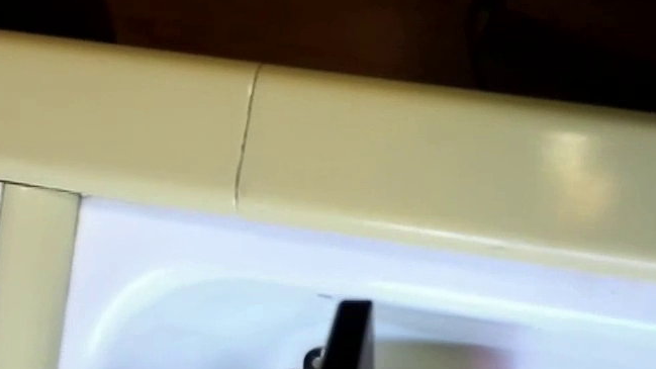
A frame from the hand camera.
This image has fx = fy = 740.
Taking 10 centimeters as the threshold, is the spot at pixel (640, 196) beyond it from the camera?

Yes.

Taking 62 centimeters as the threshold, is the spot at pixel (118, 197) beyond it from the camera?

No.

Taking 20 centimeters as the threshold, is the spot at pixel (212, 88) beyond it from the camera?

Yes.

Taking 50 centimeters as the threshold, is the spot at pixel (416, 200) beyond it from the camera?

No.

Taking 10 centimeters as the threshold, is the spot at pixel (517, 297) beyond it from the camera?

Yes.

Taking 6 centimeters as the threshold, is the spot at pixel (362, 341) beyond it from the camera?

Yes.

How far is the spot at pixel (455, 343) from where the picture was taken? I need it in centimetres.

The depth is 42 centimeters.

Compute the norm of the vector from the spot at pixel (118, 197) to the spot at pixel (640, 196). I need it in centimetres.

19 centimeters

